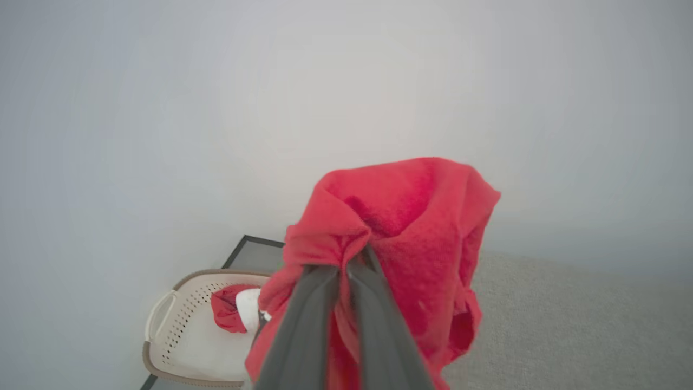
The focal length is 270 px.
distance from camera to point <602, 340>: 29.6 cm.
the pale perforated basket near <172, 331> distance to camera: 61.4 cm.
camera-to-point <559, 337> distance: 30.4 cm.
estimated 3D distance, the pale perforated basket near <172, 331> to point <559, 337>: 74.5 cm.
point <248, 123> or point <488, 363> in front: Point <488, 363>.
